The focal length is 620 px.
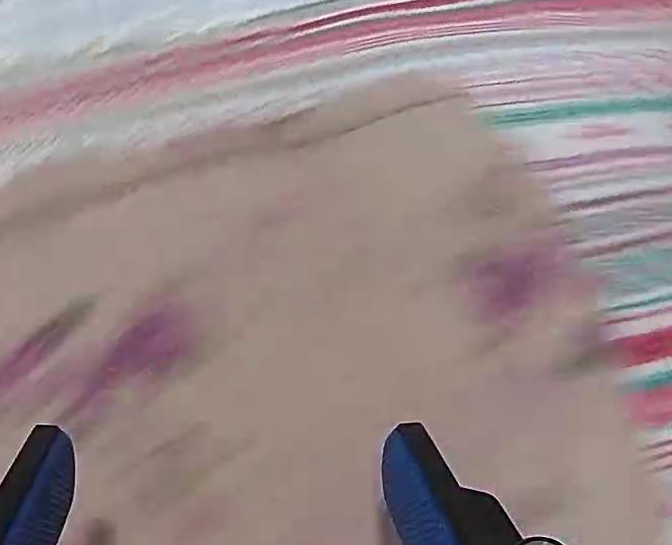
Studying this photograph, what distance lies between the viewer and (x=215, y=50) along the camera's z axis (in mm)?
421

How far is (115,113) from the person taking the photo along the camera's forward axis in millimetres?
379

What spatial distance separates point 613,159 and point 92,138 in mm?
321

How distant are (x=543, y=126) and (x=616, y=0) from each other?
19.2 cm

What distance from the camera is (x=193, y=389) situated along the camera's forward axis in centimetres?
19.6

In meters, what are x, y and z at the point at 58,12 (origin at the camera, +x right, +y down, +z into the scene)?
(-0.260, -0.255, 0.513)

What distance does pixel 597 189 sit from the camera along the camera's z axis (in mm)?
319

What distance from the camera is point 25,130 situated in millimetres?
383

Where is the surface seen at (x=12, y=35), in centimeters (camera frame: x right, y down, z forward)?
(-30.2, -23.1, 49.9)

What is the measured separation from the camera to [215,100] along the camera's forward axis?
37.5 cm

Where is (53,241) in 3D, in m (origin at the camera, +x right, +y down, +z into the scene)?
(-0.124, -0.014, 0.251)

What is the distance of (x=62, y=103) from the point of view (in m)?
0.399

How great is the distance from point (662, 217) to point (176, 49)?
34.8 cm

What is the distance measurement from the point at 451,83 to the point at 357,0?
0.136 meters

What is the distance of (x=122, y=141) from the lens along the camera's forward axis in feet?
1.179

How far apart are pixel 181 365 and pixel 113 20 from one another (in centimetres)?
40.0

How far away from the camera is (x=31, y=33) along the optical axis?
494 mm

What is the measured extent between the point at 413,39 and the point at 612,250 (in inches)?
8.75
